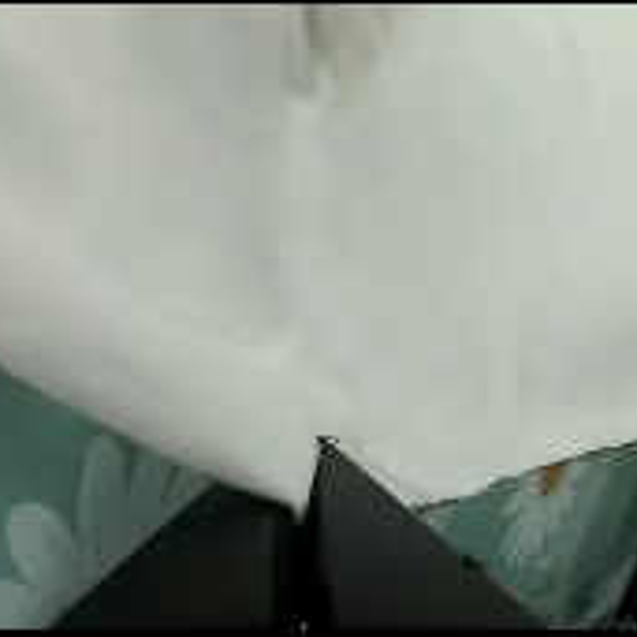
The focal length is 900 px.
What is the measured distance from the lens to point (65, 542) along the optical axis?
0.209 m

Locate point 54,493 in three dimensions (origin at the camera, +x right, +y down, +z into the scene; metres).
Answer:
(-0.060, 0.040, 0.201)

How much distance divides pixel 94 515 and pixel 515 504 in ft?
0.949

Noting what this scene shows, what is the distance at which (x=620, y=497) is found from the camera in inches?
24.38

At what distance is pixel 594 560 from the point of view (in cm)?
61.6

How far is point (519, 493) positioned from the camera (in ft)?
1.486

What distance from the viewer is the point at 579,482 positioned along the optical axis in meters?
0.530

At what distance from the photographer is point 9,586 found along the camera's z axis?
0.652 ft

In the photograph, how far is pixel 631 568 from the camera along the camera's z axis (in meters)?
0.721

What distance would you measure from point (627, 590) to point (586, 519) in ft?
0.699

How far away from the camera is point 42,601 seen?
0.208m

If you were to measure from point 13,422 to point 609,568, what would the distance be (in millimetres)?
572

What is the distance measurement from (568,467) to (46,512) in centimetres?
36.5

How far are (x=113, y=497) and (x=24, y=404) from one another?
0.041 metres

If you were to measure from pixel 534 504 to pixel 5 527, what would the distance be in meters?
0.343

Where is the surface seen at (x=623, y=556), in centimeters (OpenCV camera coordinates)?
(23.4, 18.3, 68.5)

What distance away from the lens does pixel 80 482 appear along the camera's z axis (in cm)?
20.7

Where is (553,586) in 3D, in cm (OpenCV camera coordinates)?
(14.7, 16.8, 55.8)
